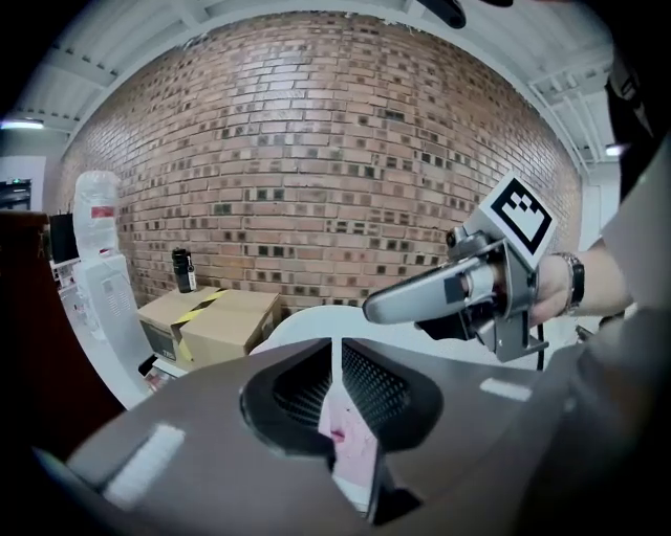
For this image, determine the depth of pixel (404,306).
11.1cm

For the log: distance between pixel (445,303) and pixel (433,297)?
1.0cm

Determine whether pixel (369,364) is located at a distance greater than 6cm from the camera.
yes

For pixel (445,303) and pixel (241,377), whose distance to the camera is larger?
pixel (445,303)

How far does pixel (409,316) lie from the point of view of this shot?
11.1cm

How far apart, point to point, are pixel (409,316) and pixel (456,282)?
4.4cm

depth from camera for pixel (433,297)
10.4cm

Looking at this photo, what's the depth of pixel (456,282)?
10.1cm

